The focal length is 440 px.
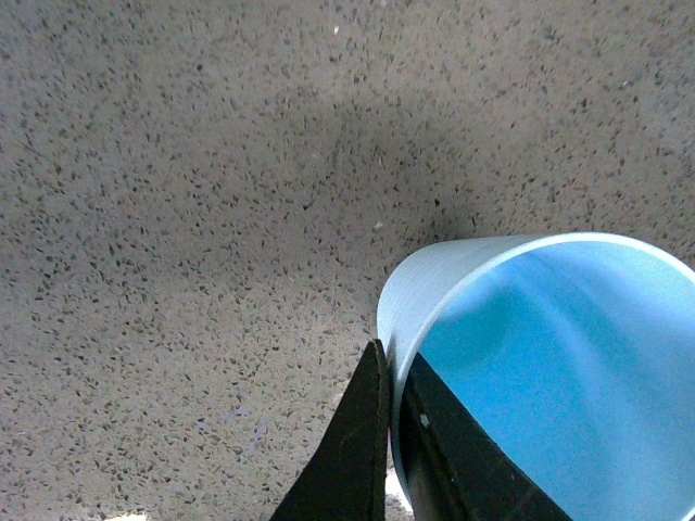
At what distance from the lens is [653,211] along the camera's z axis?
188 millimetres

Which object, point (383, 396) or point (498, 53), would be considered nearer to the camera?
point (383, 396)

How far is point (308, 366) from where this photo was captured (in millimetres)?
178

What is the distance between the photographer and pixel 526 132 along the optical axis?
0.605ft

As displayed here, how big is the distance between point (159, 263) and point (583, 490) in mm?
161

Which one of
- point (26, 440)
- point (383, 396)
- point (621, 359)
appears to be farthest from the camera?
point (26, 440)

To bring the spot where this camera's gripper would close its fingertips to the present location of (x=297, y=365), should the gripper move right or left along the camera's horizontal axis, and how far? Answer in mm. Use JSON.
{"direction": "left", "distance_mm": 29}

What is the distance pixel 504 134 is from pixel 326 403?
0.446 ft

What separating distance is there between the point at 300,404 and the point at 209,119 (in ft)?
0.400

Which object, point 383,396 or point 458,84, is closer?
point 383,396

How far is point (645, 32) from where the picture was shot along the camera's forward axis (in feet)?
0.619

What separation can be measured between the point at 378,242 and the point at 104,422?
0.132 m

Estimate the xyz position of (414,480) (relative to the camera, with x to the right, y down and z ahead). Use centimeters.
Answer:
(1.2, 4.0, 8.0)

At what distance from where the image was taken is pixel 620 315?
0.369ft

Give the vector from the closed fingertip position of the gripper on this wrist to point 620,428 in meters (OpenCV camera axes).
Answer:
(0.062, 0.020, 0.009)

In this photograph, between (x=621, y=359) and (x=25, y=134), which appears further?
(x=25, y=134)

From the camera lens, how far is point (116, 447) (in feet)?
0.564

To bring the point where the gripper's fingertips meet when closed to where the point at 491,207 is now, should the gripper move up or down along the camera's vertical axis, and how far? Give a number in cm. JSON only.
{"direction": "up", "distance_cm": 4.6}

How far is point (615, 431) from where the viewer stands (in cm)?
11.1

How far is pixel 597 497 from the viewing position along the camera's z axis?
10.3 cm

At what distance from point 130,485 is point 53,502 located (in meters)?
0.030

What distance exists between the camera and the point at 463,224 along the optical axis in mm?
183

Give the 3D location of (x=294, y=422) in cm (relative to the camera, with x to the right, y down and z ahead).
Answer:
(-2.1, 6.4, 17.7)

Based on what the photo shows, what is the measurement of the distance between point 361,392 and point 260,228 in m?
0.111

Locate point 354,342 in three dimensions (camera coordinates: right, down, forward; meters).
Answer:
(0.003, 0.031, 0.179)

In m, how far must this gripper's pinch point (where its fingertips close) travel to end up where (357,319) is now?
0.078

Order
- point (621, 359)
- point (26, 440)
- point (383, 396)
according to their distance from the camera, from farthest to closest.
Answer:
1. point (26, 440)
2. point (621, 359)
3. point (383, 396)
